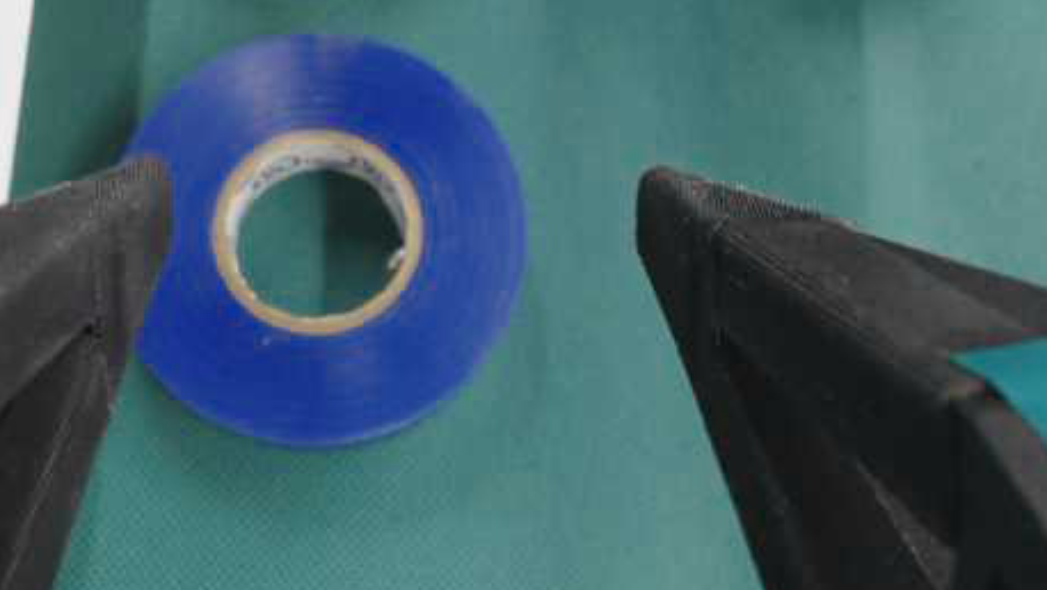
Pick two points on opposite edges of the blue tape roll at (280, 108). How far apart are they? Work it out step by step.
True span ≈ 7.3 cm
Edge pixels: (320, 38), (338, 442)
Span in the image = √((338 − 320)² + (442 − 38)²) = 404 px
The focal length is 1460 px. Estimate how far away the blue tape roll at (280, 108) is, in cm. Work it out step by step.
Distance from the camera = focal length × true span / span in the image = 1460 × 7.3 / 404 = 26.4 cm
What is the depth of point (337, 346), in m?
0.251
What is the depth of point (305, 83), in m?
0.265
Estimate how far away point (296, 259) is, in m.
0.272
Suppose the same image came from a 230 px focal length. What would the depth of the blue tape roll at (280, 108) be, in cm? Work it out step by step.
Distance from the camera = focal length × true span / span in the image = 230 × 7.3 / 404 = 4.2 cm
